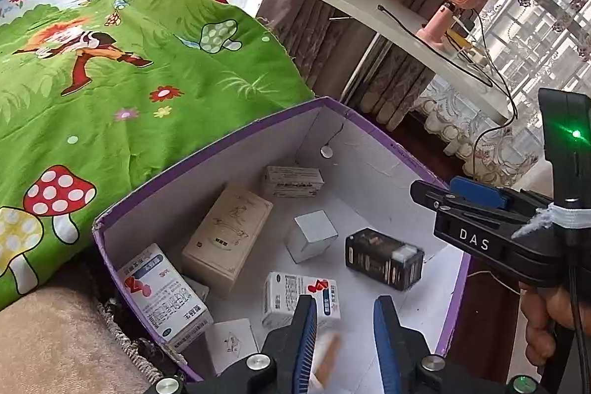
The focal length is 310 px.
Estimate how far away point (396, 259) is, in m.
0.318
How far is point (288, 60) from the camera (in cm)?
35.6
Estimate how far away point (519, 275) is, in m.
0.136
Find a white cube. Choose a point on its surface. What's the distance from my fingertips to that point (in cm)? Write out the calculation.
Where the fingertips would meet: pixel (341, 303), depth ≈ 13.1 cm
White cube: pixel (312, 235), depth ≈ 31.3 cm
Ahead = object depth - fingertip depth = 31.3 - 13.1 = 18.2 cm
Right of the fingertips ≈ -3.0 cm
Down from the fingertips ≈ -2.2 cm
Straight-line distance = √(ahead² + right² + down²) = √(18.2² + (-3.0)² + (-2.2)²) = 18.6 cm
